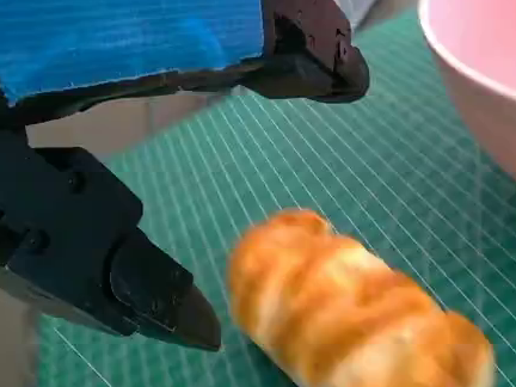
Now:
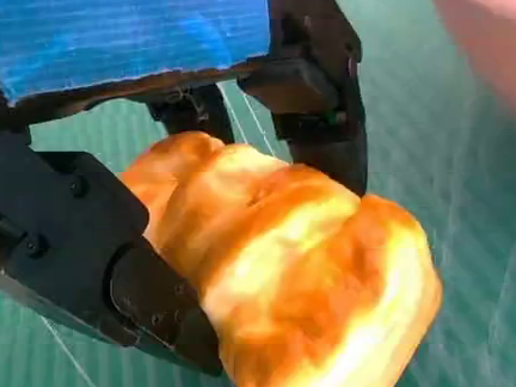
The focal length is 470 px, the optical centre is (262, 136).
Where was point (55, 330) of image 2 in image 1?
[97, 383]
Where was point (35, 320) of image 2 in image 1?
[74, 376]
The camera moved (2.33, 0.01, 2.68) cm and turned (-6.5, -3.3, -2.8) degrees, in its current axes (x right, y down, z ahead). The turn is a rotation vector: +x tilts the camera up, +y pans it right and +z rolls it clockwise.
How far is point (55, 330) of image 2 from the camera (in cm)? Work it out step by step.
In image 1: (97, 383)
Lens distortion: small
With the camera's turn undone = (97, 383) rotated by (6.5, 3.3, 2.8) degrees = (124, 308)
Parallax in x = 124 - 55 = 69 px
Pixels from centre = 124 - 262 = -138 px
Depth = (focal length · move right - pixels from centre · move ahead) / parallax = (470 · 2.33 - (-138) · 2.68) / 69 = (1095.1 - (-369.84)) / 69 = 1464.94 / 69 = 21.2 cm
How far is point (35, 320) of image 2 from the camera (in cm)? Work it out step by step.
In image 1: (74, 376)
Lens distortion: small
With the camera's turn undone = (74, 376) rotated by (6.5, 3.3, 2.8) degrees = (103, 300)
Parallax in x = 103 - 35 = 68 px
Pixels from centre = 103 - 262 = -159 px
Depth = (focal length · move right - pixels from centre · move ahead) / parallax = (470 · 2.33 - (-159) · 2.68) / 68 = (1095.1 - (-426.12)) / 68 = 1521.22 / 68 = 22.4 cm
